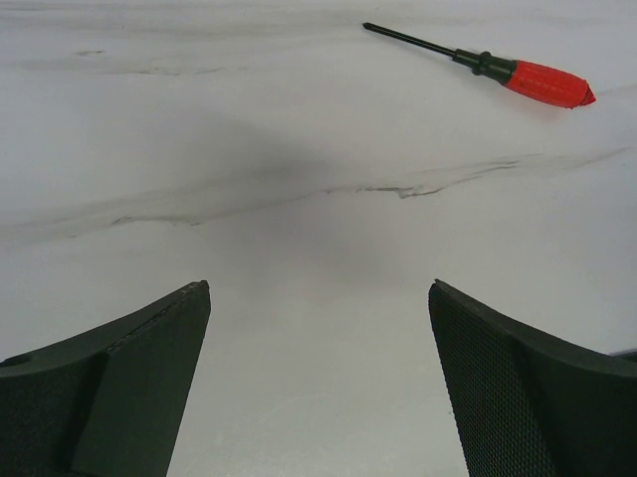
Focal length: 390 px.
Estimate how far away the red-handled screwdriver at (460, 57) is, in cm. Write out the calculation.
Physical span ≈ 18.5 cm
Opposite edges: (365, 28), (595, 100)
Apparent span = √((595 - 365)² + (100 - 28)²) = 241 px
Distance = focal length × physical span / apparent span = 390 × 18.5 / 241 = 29.9 cm
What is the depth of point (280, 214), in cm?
24.0
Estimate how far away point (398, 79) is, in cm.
27.0
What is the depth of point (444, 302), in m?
0.13
